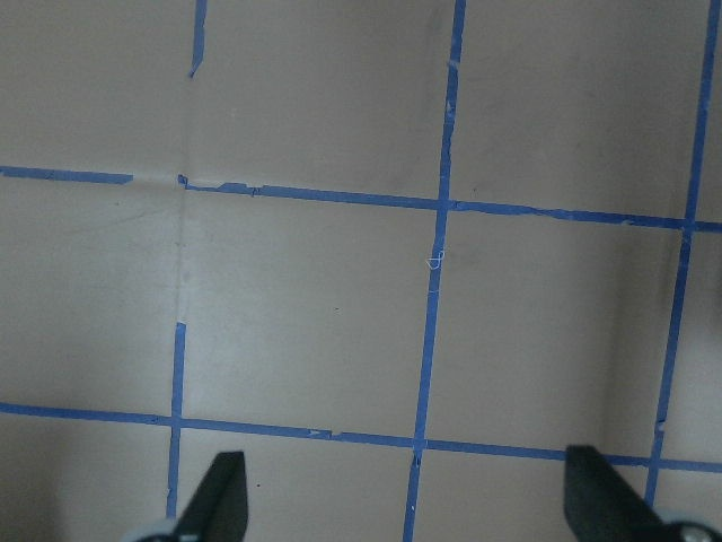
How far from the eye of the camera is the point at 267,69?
49.7 centimetres

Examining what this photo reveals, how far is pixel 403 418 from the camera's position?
52.6 cm

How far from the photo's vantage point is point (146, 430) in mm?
532

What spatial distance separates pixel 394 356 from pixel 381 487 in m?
0.136

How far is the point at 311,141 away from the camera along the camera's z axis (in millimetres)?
502

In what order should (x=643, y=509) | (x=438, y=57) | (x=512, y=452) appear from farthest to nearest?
(x=512, y=452)
(x=438, y=57)
(x=643, y=509)

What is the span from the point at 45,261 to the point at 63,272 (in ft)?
0.068

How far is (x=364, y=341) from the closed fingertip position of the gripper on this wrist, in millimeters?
360

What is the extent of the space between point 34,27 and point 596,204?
1.847 ft

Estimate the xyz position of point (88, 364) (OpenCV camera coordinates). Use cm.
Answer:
(-27.6, 9.3, 52.6)

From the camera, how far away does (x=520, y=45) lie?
1.608 feet

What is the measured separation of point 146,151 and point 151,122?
28 mm

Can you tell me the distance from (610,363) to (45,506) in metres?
0.595

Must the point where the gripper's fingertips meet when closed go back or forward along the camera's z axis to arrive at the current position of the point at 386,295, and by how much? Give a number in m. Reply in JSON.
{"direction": "forward", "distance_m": 0.355}

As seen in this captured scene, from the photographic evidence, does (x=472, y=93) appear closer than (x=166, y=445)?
Yes

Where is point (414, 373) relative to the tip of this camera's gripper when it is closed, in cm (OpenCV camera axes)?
(3.9, 4.4, 36.1)

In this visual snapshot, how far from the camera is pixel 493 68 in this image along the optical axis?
19.40 inches

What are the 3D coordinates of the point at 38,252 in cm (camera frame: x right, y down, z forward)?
(-32.0, -1.8, 51.7)

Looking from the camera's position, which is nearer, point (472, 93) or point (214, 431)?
point (472, 93)

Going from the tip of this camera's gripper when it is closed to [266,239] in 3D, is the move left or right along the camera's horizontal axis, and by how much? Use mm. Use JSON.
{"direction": "left", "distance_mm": 106}

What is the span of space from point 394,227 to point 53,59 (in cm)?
36.4

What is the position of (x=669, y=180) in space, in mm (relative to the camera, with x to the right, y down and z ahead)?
(292, -87, 499)

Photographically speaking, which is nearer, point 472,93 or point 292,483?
point 472,93

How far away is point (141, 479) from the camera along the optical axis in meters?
0.537

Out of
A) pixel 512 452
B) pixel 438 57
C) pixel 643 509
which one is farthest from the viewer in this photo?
pixel 512 452

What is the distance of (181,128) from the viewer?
503mm

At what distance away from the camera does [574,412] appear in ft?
1.713
